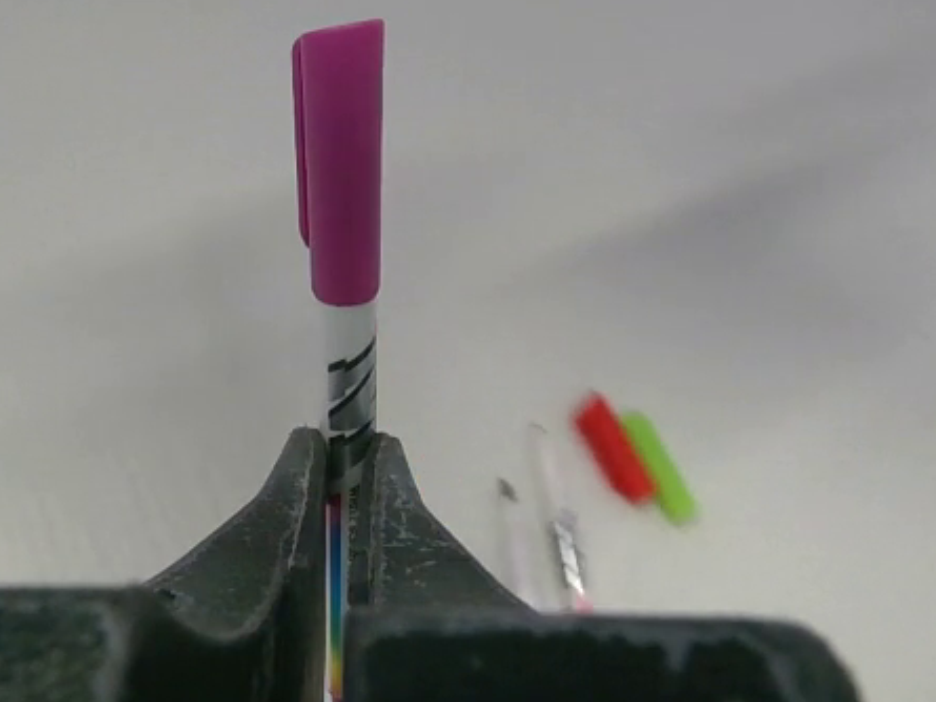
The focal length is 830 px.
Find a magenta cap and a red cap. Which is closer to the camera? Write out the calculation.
Magenta cap: pixel (337, 59), depth ≈ 11.2 cm
Red cap: pixel (604, 436), depth ≈ 29.7 cm
Depths: 11.2 < 29.7
Closer: magenta cap
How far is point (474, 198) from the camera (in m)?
0.34
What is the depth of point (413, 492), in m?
0.12
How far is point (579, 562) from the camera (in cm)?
27.4
